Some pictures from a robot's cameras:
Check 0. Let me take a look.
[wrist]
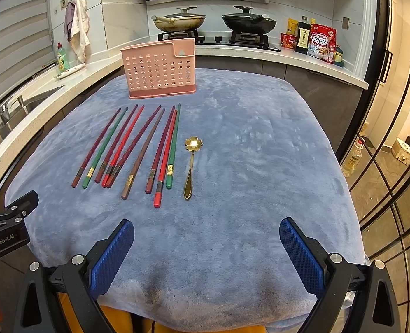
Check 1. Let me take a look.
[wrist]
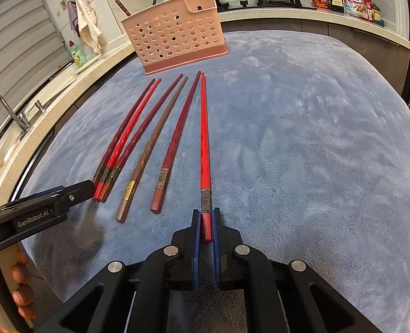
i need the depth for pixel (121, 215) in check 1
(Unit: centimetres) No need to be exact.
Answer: 14 centimeters
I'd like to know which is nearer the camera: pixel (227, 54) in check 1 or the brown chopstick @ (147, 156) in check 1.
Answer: the brown chopstick @ (147, 156) in check 1
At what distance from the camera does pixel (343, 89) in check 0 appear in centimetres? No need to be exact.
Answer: 71 centimeters
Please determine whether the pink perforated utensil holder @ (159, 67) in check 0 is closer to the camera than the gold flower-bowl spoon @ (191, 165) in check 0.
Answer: no
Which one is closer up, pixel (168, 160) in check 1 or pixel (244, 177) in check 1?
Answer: pixel (244, 177) in check 1
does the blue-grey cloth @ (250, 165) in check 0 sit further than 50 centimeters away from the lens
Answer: no
